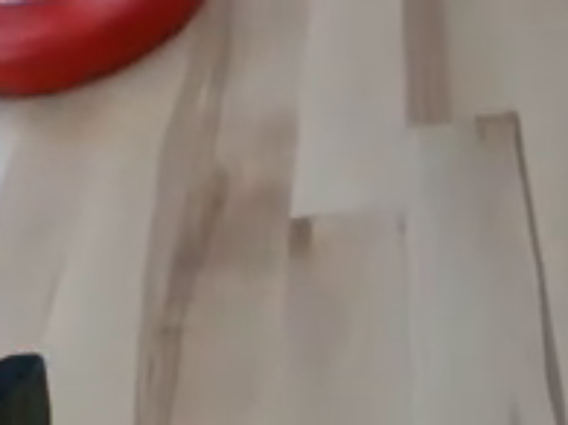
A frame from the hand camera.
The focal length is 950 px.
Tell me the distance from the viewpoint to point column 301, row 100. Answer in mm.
~401 mm
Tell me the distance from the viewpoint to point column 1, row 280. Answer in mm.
~367 mm
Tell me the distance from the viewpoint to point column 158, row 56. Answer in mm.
~452 mm
